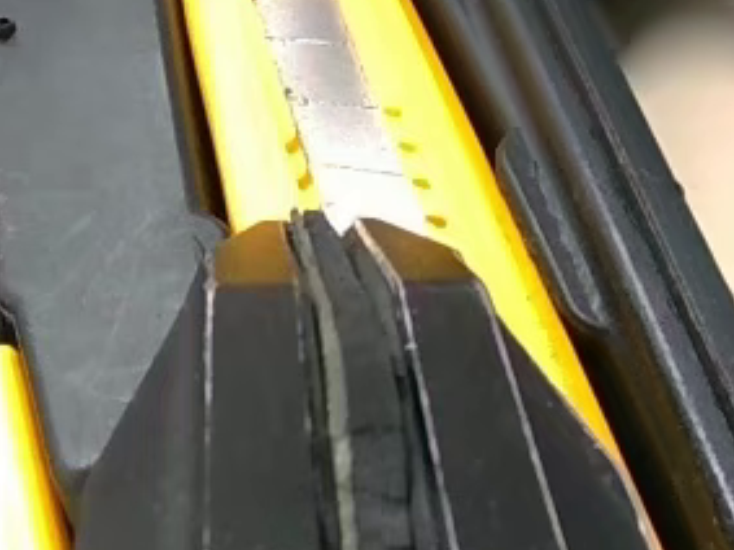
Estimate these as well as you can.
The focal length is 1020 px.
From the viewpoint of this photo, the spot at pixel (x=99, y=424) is 0.099 metres away.
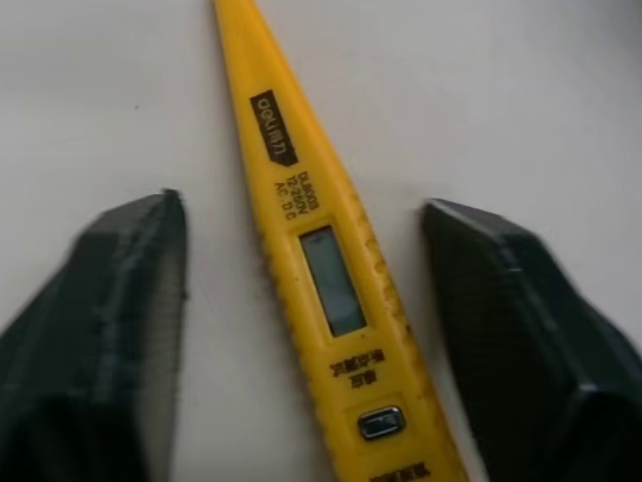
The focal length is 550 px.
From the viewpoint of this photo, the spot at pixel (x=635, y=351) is 0.067 metres away.
